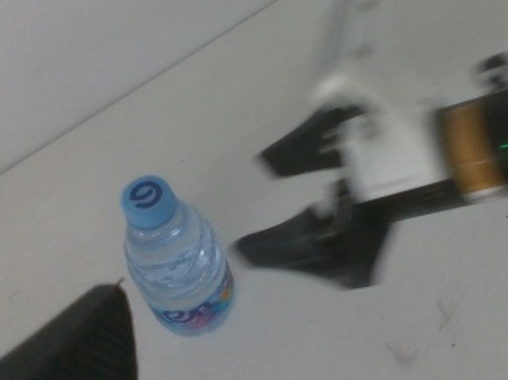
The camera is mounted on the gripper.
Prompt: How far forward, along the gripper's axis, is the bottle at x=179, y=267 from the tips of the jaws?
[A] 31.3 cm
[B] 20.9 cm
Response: A

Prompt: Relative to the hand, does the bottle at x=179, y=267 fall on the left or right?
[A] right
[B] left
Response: B

